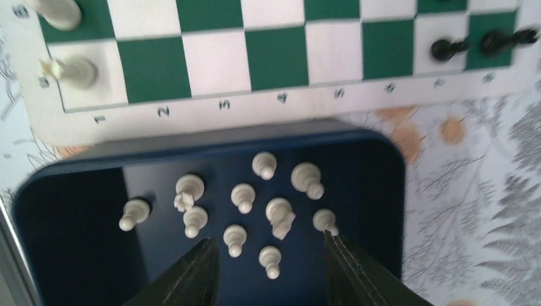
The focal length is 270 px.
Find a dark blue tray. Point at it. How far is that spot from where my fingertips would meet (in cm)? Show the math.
Where the fingertips would meet: pixel (277, 252), depth ≈ 9.5 cm
Dark blue tray: pixel (76, 222), depth ≈ 15.8 cm
Forward = object depth - fingertip depth = 15.8 - 9.5 = 6.3 cm
Right of the fingertips ≈ -11.5 cm
Down from the fingertips ≈ 0.5 cm
Distance = √(forward² + right² + down²) = √(6.3² + (-11.5)² + 0.5²) = 13.1 cm
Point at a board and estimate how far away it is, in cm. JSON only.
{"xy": [274, 51], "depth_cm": 16.9}
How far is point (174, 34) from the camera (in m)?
0.160
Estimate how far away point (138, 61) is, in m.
0.160
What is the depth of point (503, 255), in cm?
23.3
